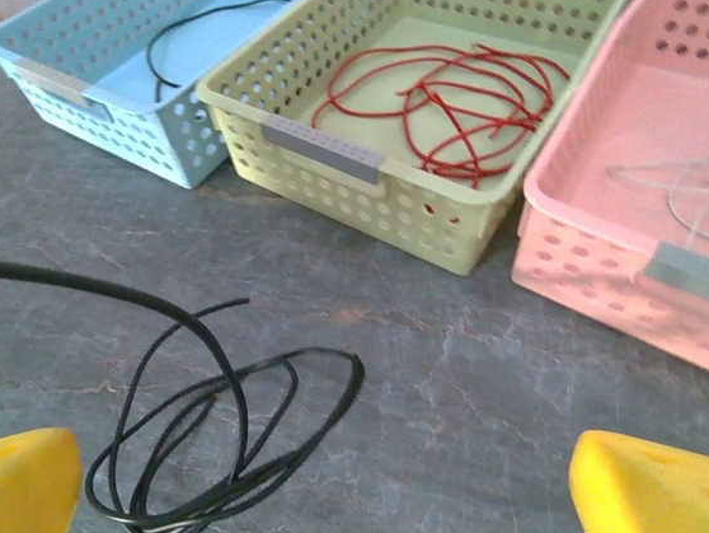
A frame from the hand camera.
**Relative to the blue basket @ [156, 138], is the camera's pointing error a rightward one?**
Yes.

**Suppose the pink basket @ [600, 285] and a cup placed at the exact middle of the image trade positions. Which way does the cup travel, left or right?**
Right.

